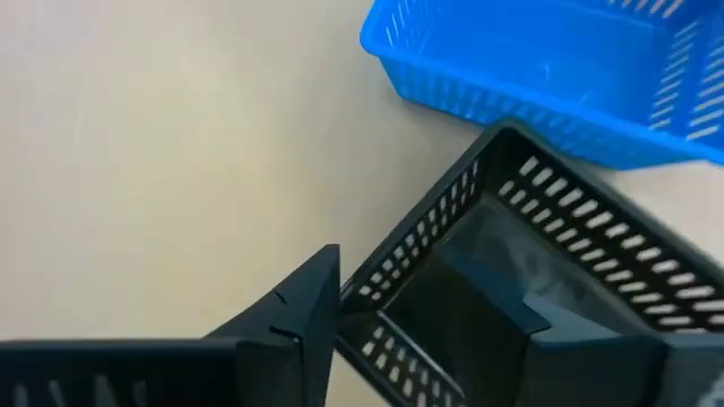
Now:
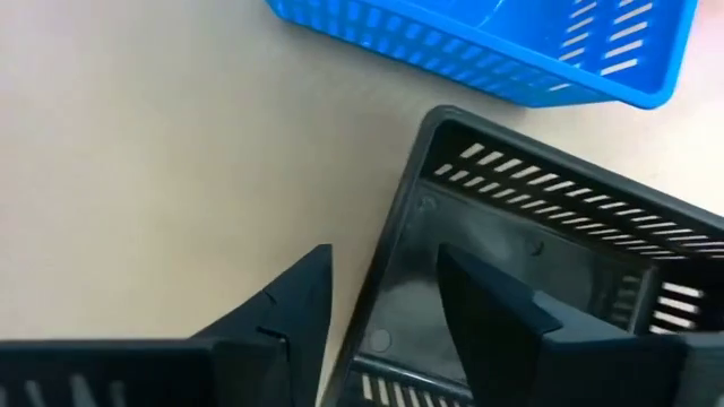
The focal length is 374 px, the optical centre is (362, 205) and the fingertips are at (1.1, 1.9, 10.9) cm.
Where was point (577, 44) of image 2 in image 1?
[664, 115]
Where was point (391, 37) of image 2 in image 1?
[491, 111]
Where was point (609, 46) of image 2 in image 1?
[693, 116]
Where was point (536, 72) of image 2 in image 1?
[617, 136]
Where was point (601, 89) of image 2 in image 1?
[680, 149]
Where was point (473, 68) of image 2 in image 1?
[561, 134]
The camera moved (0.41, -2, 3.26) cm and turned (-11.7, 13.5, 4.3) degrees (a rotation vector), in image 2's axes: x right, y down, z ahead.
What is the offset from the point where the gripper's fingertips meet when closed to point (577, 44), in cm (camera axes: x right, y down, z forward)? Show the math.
Same point in image 1: (664, 115)
Lens distortion: small
With the camera's turn undone = (664, 115) rotated by (11.7, -13.5, -4.3) degrees = (546, 30)
Shift in x = 546 − 577 = -31 px
Pixels from centre = 546 − 362 = 184 px
Depth = (focal length × move right − pixels from centre × move ahead) ÷ shift = (374 × 0.41 − 184 × 3.26) ÷ (-31) = (153.34 − 599.84) ÷ (-31) = -446.5 ÷ (-31) = 14.4 cm
Right of the camera ≈ 8.4 cm
Down from the camera ≈ -6.3 cm
Offset = (right, down, depth) − fingertips = (8.4, -6.3, 14.4) − (1.1, 1.9, 10.9) = (7.3, -8.2, 3.5) cm
If I closed now, would that point be between the fingertips? no
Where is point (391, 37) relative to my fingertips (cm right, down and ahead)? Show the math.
Same point in image 1: (491, 111)
Lens distortion: small
With the camera's turn undone = (491, 111) rotated by (11.7, -13.5, -4.3) degrees = (394, 25)
Shift in y = 25 − 37 = -12 px
Pixels from centre = 25 − 205 = -180 px
Depth = (focal length × move down − pixels from centre × move ahead) ÷ shift = (374 × (-2) − (-180) × 3.26) ÷ (-12) = (-748 − (-586.8)) ÷ (-12) = -161.2 ÷ (-12) = 13.4 cm
Right of the camera = (x − centre x) × depth ÷ focal length = (391 − 362) × 13.4 ÷ 374 = 1.0 cm
Down from the camera = (y − centre y) × depth ÷ focal length = (37 − 205) × 13.4 ÷ 374 = -6.0 cm
Offset = (right, down, depth) − fingertips = (1.0, -6.0, 13.4) − (1.1, 1.9, 10.9) = (-0.1, -7.9, 2.5) cm
If I closed now, would that point be between the fingertips? no
